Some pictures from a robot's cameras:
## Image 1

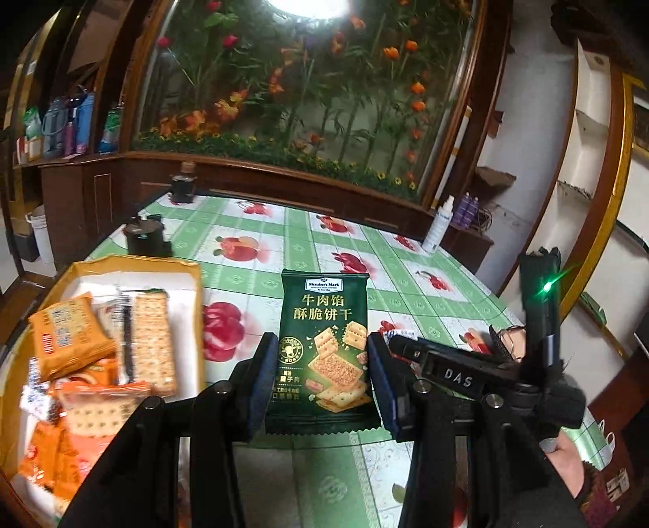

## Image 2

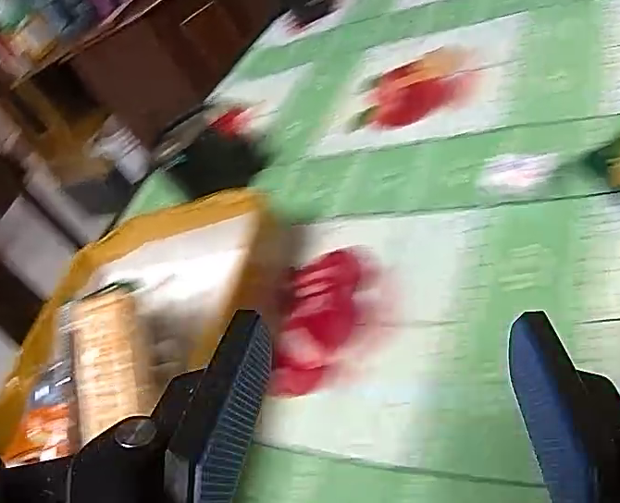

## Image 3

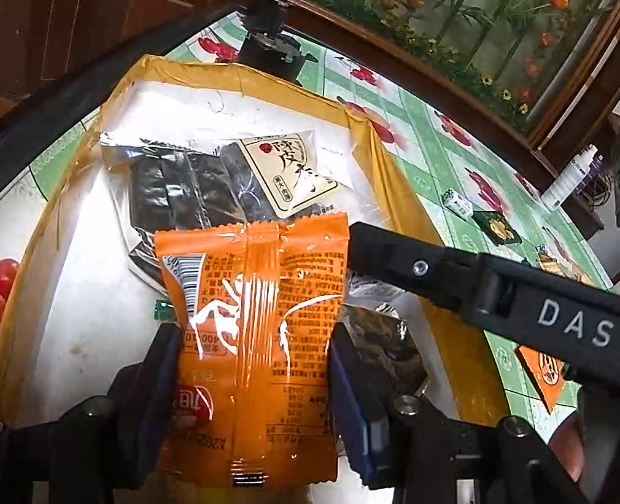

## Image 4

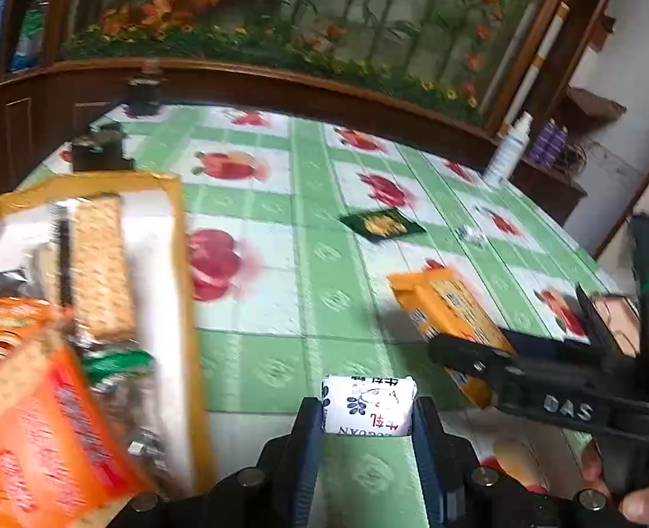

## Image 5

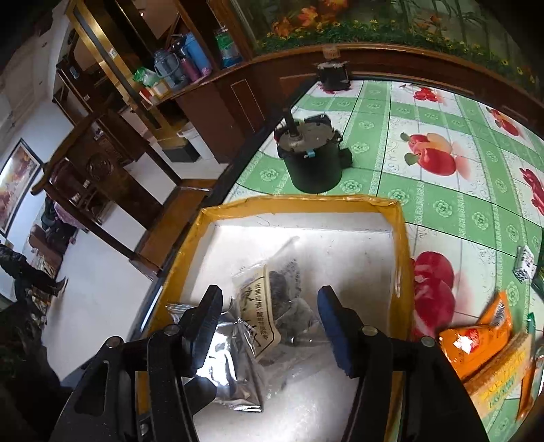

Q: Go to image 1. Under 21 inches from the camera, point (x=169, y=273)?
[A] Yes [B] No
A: A
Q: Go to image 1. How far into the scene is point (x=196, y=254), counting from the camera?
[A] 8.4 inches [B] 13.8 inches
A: B
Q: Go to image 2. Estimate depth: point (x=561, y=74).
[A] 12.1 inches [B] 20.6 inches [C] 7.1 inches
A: A
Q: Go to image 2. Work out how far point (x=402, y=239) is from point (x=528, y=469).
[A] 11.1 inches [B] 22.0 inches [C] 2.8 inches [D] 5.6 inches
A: D
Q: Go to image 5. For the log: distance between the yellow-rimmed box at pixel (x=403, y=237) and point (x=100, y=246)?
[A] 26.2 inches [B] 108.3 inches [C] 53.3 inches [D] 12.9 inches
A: B
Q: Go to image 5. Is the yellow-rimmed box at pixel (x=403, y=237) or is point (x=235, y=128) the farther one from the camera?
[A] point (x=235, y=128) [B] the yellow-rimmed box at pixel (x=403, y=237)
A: A
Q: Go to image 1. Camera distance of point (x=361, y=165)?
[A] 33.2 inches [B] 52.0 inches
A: B
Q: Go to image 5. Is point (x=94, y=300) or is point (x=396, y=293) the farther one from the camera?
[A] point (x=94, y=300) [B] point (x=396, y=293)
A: A
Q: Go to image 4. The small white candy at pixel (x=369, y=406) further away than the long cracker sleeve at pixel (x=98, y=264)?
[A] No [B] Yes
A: A
